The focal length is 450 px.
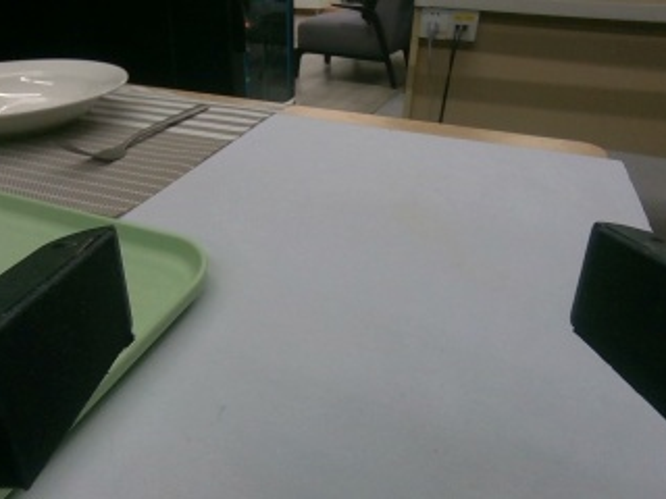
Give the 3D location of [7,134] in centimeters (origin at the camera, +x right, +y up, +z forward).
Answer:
(-27.9, 9.9, 37.5)

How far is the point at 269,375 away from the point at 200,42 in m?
1.50

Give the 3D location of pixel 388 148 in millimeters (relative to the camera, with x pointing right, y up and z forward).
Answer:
(48, 88, 396)

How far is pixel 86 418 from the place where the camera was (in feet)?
0.53

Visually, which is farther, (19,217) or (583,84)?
(583,84)

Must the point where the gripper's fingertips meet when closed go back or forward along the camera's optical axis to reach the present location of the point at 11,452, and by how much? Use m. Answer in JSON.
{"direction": "back", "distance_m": 0.056}

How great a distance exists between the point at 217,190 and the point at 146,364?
0.16m

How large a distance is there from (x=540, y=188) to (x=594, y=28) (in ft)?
4.13

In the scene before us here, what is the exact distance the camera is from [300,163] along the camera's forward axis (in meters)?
0.37

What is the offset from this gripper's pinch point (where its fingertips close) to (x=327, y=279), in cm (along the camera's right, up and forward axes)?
(-0.8, -0.7, 12.5)

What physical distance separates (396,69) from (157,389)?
3.67m

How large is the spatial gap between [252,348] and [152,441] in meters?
0.06

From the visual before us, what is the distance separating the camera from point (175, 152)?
1.230 feet

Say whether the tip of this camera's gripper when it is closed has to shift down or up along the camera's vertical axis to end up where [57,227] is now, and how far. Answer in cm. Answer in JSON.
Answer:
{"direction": "up", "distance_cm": 2.2}

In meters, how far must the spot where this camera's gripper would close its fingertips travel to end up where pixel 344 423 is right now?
0.08

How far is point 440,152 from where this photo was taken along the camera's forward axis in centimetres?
38.9

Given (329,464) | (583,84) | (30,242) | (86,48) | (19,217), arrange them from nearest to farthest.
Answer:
(329,464)
(30,242)
(19,217)
(86,48)
(583,84)

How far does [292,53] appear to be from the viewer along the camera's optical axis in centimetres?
209.6

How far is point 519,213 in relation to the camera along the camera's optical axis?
0.992ft

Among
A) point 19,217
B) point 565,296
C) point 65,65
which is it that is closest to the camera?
point 565,296

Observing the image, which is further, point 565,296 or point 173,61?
point 173,61

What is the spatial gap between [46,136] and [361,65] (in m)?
3.85

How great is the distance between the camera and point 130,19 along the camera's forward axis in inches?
49.65

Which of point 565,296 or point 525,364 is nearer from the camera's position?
point 525,364

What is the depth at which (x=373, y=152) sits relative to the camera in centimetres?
38.6

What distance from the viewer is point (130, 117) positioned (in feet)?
1.48

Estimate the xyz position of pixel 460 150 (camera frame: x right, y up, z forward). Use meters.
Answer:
(0.111, 0.086, 0.397)
